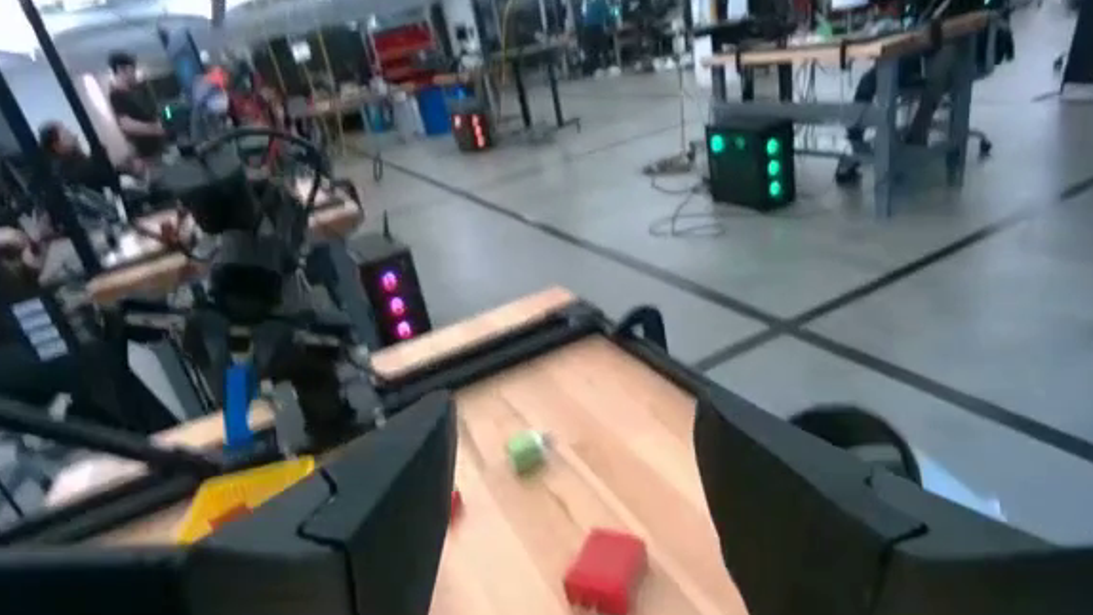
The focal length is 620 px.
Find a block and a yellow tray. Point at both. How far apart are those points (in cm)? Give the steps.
Block: pixel (606, 572), depth ≈ 45.2 cm
Yellow tray: pixel (237, 490), depth ≈ 60.4 cm
Difference across the image ≈ 34.3 cm
Depth difference = 60.4 - 45.2 = 15.2 cm
Straight-line distance = sqrt(difference across the image^2 + depth difference^2) = sqrt(34.3^2 + 15.2^2) = 37.5 cm
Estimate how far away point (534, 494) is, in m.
0.584
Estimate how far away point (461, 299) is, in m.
3.297
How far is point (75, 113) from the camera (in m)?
2.595
